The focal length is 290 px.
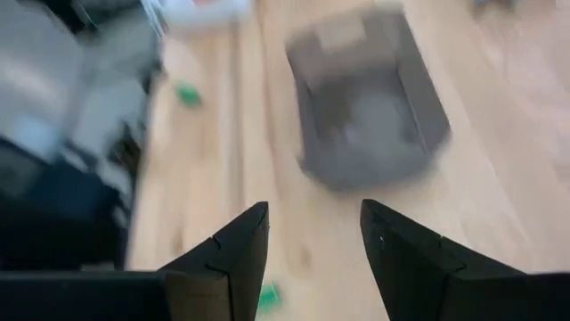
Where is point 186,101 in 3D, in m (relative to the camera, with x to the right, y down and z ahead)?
(-0.174, -0.108, 0.503)

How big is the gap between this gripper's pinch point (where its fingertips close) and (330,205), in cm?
23.7

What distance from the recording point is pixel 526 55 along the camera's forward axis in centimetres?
33.3

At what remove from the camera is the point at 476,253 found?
0.07m

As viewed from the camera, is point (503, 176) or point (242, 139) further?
point (242, 139)

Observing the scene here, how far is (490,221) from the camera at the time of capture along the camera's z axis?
0.909 ft

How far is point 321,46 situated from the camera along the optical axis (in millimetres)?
366

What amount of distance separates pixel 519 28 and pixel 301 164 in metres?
0.32

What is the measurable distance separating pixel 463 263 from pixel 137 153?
523 mm

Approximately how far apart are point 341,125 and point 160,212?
289 mm

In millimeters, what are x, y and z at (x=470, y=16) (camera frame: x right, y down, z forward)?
(247, -196, 382)

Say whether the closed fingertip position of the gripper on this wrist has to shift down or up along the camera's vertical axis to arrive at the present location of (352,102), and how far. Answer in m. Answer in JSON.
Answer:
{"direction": "up", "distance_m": 0.101}

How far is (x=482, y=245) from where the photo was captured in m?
0.27

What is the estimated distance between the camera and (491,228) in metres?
0.28

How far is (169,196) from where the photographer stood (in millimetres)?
432

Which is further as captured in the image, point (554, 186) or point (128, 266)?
point (128, 266)

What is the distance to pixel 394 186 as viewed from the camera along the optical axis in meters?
0.32

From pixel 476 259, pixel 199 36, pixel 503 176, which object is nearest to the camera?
pixel 476 259

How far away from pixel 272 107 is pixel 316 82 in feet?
0.25

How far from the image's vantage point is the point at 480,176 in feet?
0.97

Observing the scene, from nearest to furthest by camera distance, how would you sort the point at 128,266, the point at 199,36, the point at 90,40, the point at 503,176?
the point at 503,176, the point at 128,266, the point at 199,36, the point at 90,40

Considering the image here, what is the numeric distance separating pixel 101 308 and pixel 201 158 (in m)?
0.42

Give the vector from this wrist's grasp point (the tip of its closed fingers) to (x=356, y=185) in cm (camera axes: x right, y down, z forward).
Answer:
(7.2, 0.7, 22.8)

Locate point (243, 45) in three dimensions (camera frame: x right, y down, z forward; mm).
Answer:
(-77, -212, 521)

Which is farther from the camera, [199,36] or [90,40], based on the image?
[90,40]

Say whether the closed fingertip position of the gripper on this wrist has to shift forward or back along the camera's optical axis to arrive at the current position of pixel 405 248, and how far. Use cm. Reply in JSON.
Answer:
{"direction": "back", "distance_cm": 3.6}

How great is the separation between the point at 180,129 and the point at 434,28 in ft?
1.35
